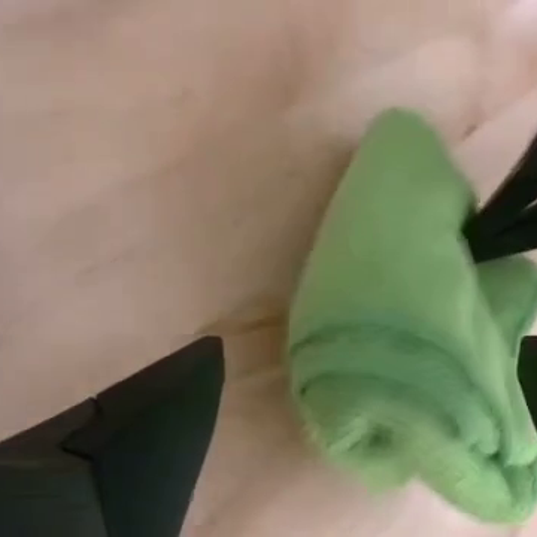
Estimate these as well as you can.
To get my fingers lined up with the towel located at (404, 358), which way and how far do I move sideways (cm)?
1 centimetre right
How far is the towel located at (404, 358) in front of your fingers, counting only the gripper's forward direction (cm)?
2 centimetres
Which vertical way does the arm shift, in its camera's picture, to aim straight at the towel located at (404, 358)?
A. up
B. down
B
